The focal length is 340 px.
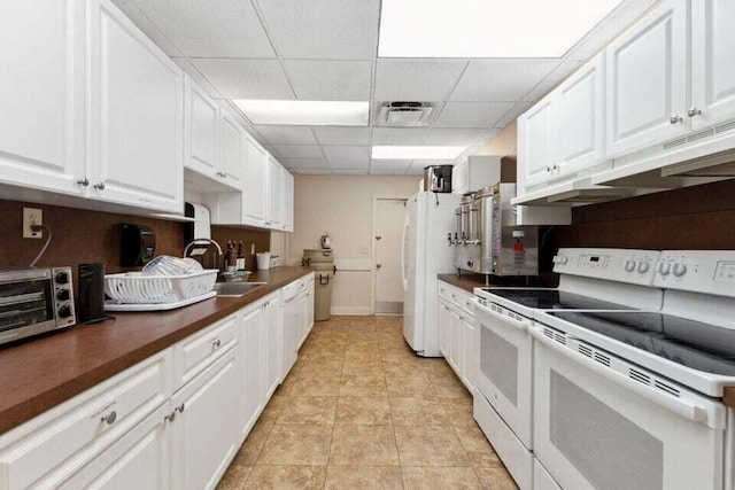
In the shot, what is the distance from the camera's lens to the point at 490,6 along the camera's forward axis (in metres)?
1.86

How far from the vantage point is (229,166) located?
8.20ft

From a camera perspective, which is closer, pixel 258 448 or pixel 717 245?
pixel 717 245

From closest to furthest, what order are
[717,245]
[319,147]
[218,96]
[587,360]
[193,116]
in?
[587,360], [717,245], [193,116], [218,96], [319,147]

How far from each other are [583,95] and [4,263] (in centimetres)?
254

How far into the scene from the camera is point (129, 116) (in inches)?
55.2

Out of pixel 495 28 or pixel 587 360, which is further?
pixel 495 28

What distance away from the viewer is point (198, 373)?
1.36 metres

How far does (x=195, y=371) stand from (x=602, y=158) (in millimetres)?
1981

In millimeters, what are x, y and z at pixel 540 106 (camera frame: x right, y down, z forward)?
(1074, -864, 2133)

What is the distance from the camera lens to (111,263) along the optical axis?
1.76m

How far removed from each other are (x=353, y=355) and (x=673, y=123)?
3164 millimetres

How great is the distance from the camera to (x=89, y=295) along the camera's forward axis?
1.30 meters

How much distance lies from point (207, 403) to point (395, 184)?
479 centimetres

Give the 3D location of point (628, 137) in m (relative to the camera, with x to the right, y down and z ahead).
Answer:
(1.09, -0.45, 1.43)

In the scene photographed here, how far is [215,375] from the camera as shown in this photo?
1.52 metres

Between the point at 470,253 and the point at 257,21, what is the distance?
2256mm

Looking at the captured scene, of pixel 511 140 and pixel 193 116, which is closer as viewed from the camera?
pixel 193 116

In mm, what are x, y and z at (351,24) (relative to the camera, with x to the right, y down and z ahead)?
(-86, -1230, 1914)

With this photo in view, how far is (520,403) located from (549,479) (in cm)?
32

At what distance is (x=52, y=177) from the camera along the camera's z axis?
1.05 m

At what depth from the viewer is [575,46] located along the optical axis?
6.87ft

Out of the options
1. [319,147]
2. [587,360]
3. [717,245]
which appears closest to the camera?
[587,360]
